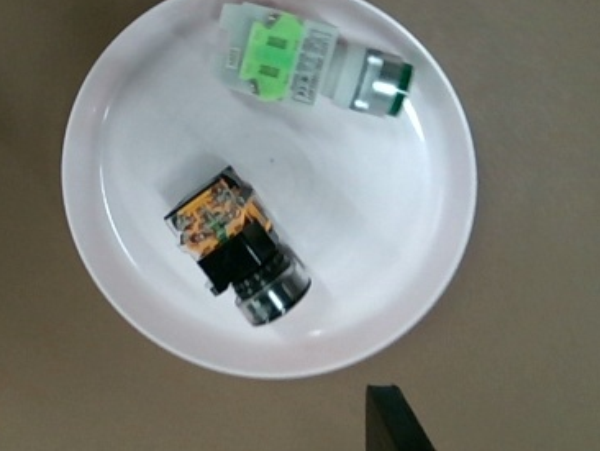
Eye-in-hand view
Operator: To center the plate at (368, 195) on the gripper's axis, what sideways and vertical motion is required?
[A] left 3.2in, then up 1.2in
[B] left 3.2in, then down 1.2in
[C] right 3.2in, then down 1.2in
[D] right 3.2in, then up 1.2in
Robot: D
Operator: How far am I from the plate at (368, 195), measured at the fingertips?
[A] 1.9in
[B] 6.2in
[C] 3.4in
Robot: B
